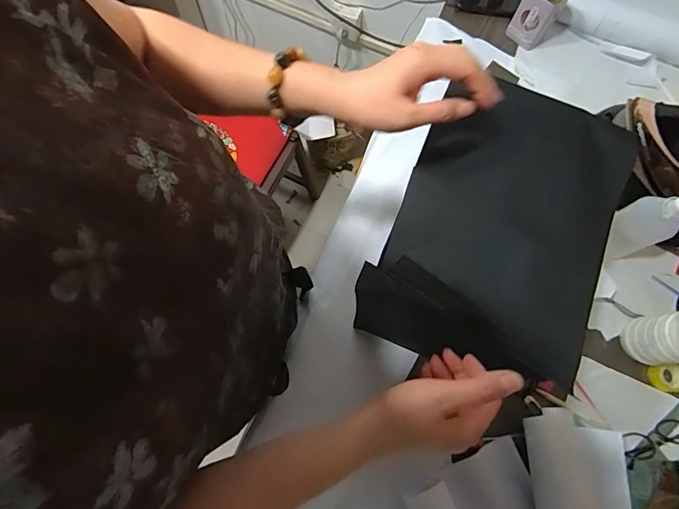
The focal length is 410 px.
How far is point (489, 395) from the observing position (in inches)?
12.11

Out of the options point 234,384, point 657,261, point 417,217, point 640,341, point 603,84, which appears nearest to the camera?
point 234,384

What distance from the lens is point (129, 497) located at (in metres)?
0.21

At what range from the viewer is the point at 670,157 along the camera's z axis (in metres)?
0.70

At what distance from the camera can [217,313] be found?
0.900ft

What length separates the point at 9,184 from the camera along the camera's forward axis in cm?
16.0

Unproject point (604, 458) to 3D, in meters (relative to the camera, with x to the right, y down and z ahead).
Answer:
(0.423, 0.327, 0.652)

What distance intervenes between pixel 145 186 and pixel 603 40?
3.444ft

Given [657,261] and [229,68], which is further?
[657,261]

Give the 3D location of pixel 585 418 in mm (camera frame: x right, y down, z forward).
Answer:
(407, 272, 678)

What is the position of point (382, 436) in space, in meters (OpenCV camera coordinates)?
(0.033, 0.141, 0.317)

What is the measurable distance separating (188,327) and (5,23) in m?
0.17

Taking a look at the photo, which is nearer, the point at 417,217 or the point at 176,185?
the point at 176,185

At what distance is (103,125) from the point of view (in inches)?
8.04

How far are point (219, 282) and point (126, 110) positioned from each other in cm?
11.5

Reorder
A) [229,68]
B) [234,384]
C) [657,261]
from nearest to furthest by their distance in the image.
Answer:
1. [234,384]
2. [229,68]
3. [657,261]

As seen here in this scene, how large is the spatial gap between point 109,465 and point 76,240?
11.4 centimetres

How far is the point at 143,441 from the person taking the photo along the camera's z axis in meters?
0.22

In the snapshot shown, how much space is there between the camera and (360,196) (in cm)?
80.9

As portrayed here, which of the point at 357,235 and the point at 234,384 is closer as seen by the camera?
the point at 234,384

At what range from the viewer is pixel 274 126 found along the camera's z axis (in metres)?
1.10

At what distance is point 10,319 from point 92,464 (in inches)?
3.37

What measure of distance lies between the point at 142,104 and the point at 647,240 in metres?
0.77
